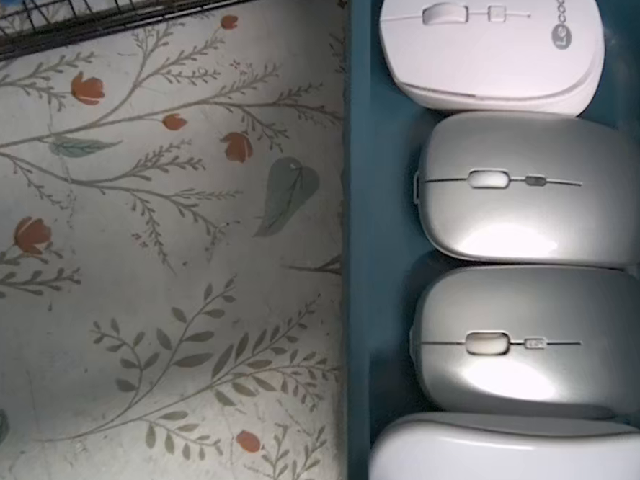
(1) At what distance from the camera does the point at (592, 125) appear?
Solution: Approximately 20.0 centimeters
(2) At what distance from the camera does the point at (416, 353) appear?
Solution: Approximately 18.2 centimeters
(3) At what distance from the camera does the point at (335, 356) appear?
Solution: Approximately 18.8 centimeters
(4) At what distance from the camera does the point at (458, 463) appear?
Solution: Approximately 15.6 centimeters
